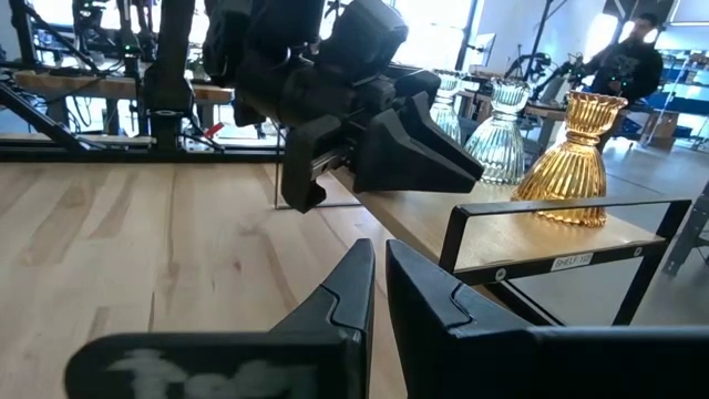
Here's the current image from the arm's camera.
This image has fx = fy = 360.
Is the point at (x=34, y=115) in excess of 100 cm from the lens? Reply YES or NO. NO.
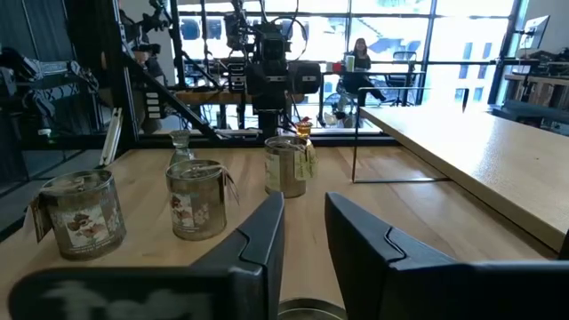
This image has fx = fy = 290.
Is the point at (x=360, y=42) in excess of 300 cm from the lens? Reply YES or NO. YES.
